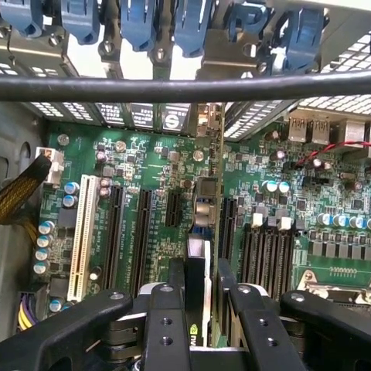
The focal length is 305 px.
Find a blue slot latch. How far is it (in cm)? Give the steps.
Position in the image: (137, 22)
Opposite edges: (121, 25), (153, 25)
Span in the image = 153 - 121 = 32 px
Actual span ≈ 1.1 cm
Distance from the camera = focal length · actual span / span in the image = 305 · 1.1 / 32 = 10.5 cm
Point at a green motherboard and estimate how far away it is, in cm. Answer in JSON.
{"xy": [299, 193], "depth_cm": 23.3}
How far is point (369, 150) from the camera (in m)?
0.208
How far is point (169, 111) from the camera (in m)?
0.181
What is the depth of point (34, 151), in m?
0.215
